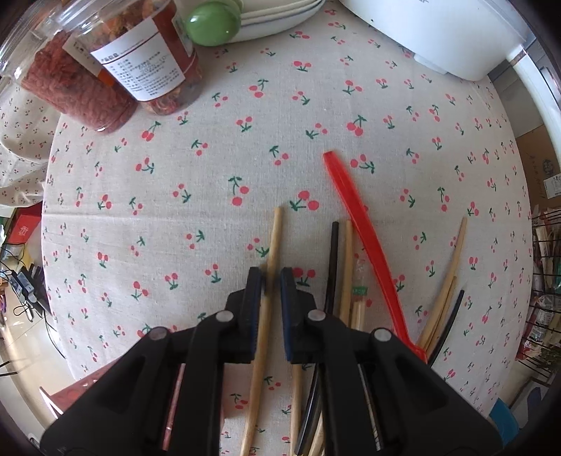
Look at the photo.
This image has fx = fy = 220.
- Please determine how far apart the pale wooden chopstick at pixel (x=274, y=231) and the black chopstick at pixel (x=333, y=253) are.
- 1.5 inches
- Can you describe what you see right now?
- My black gripper is over a table covered in a cherry-print cloth, with several thin sticks and a long red object lying on it, and jars and white dishware near the far edge.
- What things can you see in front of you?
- Thin pale and black sticks, a long red object, jars, a green round object, white dishware, a patterned cloth
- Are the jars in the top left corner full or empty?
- Partly full
